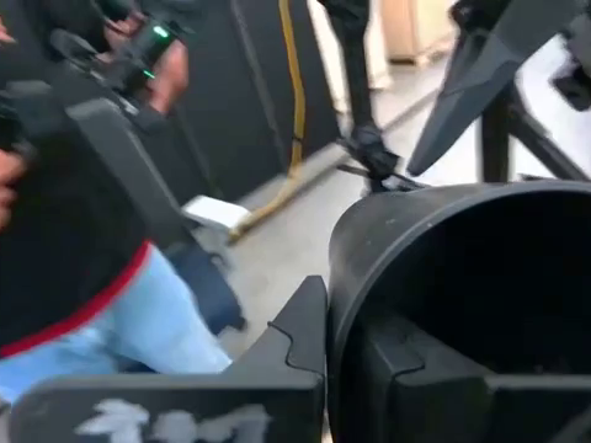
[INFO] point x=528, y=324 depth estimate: 0.13 m
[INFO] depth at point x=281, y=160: 2.73 m
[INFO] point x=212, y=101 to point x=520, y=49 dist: 2.33 m
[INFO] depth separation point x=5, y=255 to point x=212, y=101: 1.71 m
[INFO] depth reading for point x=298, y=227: 2.38 m
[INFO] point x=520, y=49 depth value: 0.14 m
